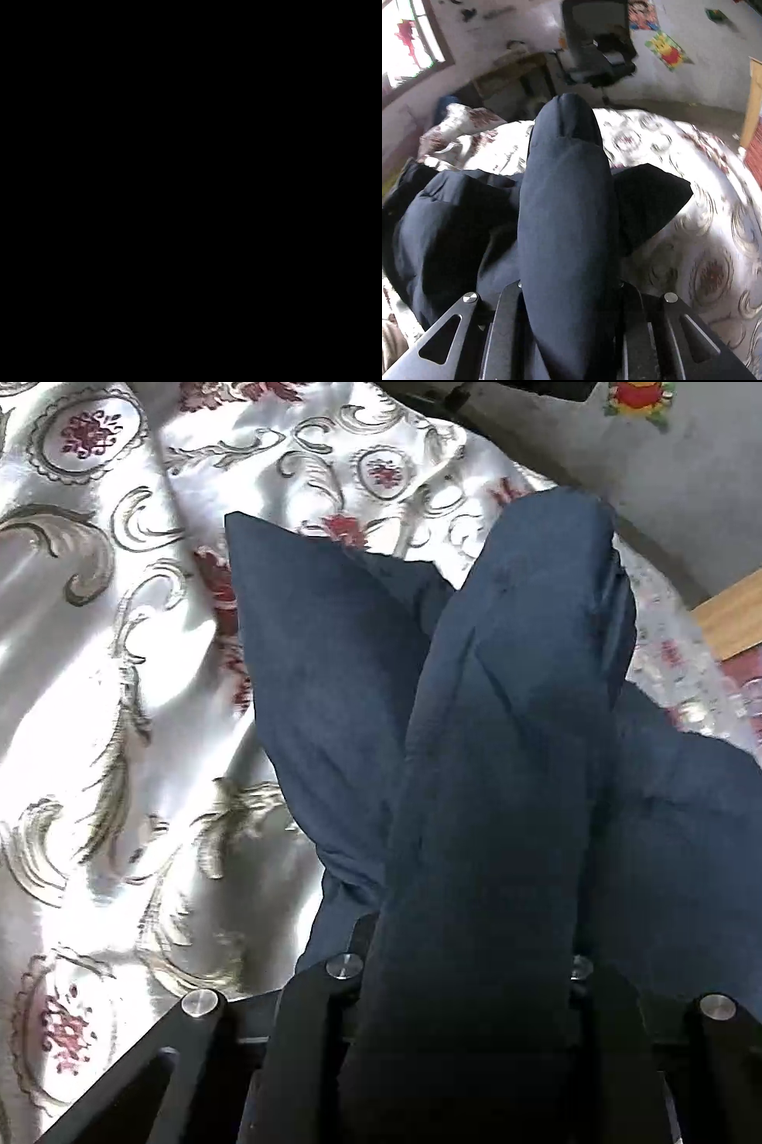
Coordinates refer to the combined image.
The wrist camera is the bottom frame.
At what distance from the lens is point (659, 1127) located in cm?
3.8

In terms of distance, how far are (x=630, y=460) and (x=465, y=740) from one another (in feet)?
7.070

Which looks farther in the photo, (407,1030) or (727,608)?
(727,608)

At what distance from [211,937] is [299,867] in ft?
0.172

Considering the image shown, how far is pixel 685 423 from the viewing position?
4.125ft

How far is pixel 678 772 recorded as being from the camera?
0.162 m

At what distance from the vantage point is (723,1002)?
58mm

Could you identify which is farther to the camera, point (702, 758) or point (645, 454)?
point (645, 454)

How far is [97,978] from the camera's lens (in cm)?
17.6

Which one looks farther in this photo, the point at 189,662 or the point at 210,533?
the point at 210,533

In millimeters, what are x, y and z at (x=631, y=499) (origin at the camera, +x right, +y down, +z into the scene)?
(1093, -1209, 1686)

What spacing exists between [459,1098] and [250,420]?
457 millimetres

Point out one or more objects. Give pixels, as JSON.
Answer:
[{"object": "large dark navy padded garment", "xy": [502, 819]}]

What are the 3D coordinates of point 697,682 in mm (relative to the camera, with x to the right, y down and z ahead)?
(365, -94, 458)

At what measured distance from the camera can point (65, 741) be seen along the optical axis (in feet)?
0.631

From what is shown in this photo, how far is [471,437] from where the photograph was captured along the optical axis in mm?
425

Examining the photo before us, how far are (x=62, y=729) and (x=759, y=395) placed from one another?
7.499 ft

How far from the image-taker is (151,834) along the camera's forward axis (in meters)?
0.205
